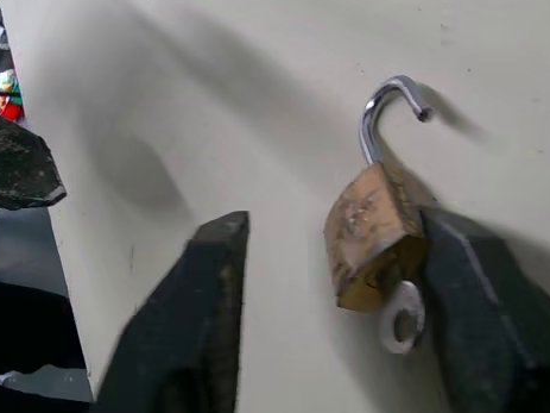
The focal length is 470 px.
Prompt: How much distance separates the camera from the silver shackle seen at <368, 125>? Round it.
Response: 12 centimetres

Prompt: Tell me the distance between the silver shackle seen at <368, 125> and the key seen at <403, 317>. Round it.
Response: 5 centimetres

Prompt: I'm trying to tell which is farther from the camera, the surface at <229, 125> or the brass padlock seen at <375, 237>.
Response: The surface at <229, 125>

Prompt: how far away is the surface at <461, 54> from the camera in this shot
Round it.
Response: 11 centimetres

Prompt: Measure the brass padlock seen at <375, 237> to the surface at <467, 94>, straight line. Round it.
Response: 4 centimetres

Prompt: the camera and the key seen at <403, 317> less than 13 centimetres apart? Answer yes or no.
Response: Yes

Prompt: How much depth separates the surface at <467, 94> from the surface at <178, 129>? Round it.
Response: 8 centimetres

